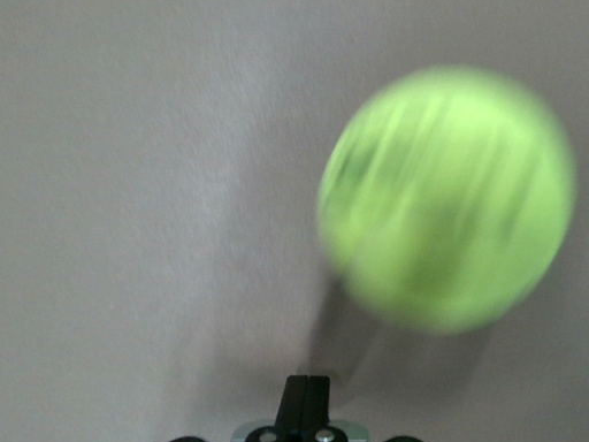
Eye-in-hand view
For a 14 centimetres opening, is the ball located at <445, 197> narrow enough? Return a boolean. true
